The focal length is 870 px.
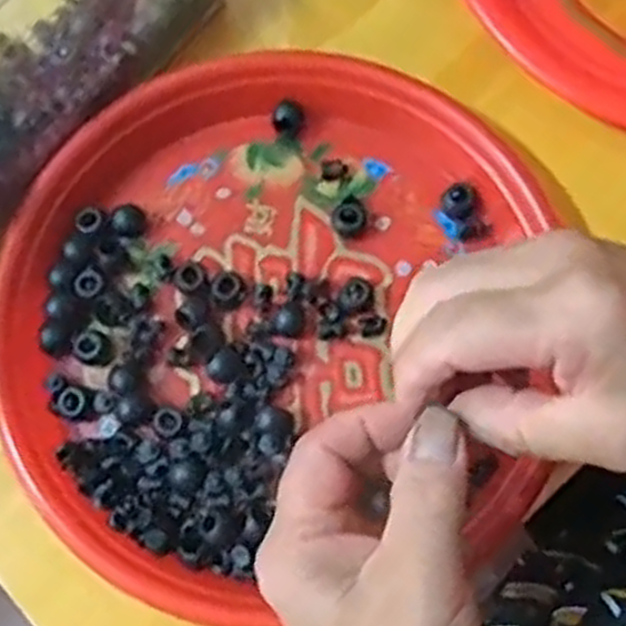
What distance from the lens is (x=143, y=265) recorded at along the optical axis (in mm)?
388

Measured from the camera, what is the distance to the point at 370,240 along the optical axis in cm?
39.1

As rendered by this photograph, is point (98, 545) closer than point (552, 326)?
No

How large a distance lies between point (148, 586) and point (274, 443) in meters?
0.08

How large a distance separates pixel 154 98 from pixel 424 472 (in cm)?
21.5

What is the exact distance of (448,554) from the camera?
25.6cm

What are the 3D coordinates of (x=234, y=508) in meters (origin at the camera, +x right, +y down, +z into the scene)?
(-0.032, 0.080, 0.353)

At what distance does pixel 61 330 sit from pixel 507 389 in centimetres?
19.7

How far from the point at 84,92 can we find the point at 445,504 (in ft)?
0.77

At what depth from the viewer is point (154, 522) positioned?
0.35 m

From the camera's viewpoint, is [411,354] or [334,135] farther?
[334,135]

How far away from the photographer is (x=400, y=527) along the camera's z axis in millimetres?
260

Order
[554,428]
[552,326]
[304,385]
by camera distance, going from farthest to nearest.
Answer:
[304,385], [554,428], [552,326]

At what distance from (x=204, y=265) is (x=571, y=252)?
0.595 ft

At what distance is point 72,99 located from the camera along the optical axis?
0.38 meters

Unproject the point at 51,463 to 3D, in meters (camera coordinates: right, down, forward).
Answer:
(-0.107, 0.061, 0.351)

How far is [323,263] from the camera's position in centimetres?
38.9

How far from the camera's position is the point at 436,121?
15.11 inches

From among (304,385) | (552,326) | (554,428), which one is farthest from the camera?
(304,385)

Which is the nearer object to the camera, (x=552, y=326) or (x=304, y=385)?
(x=552, y=326)

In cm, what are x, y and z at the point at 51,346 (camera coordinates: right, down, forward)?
(-11.2, 1.5, 37.0)

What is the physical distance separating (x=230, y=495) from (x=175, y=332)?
75 millimetres

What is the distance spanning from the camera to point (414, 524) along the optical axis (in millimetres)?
257
